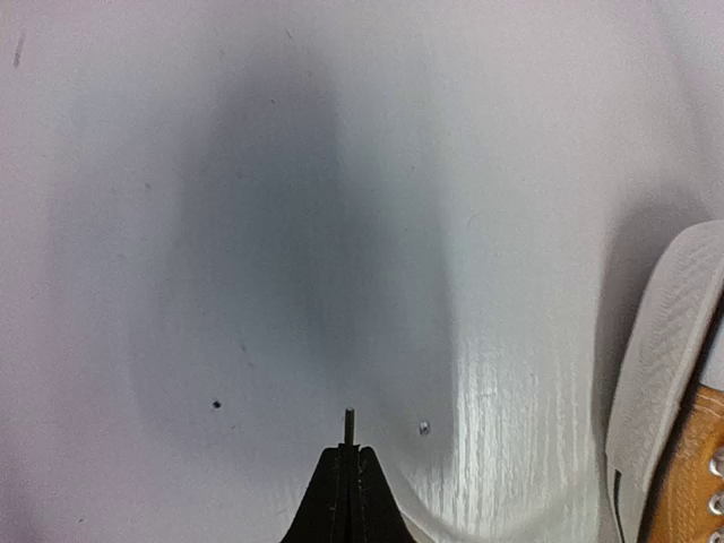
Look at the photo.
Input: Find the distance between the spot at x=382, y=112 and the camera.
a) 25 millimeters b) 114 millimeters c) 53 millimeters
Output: b
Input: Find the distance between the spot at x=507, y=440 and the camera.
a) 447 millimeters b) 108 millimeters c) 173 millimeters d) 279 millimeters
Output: b
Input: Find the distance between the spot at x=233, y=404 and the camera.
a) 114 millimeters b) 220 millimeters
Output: a
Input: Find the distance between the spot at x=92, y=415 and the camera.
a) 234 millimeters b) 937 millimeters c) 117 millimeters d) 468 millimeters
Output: c
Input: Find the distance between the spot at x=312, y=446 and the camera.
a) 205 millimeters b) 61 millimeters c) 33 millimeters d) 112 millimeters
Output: d
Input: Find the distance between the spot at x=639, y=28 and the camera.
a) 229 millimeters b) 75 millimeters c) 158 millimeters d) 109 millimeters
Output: d
